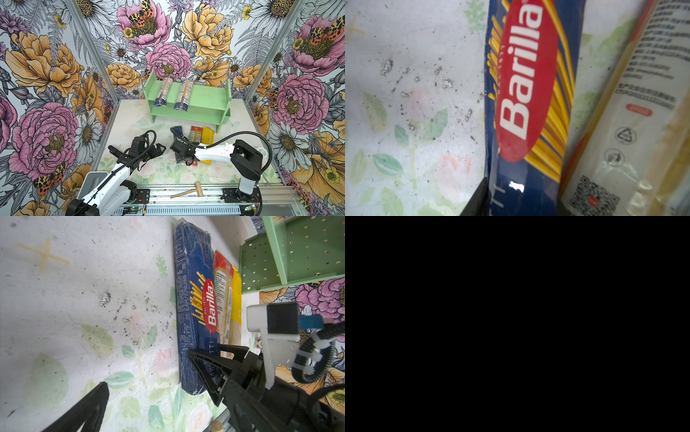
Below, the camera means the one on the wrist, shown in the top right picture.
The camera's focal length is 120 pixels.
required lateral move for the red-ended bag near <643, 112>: right
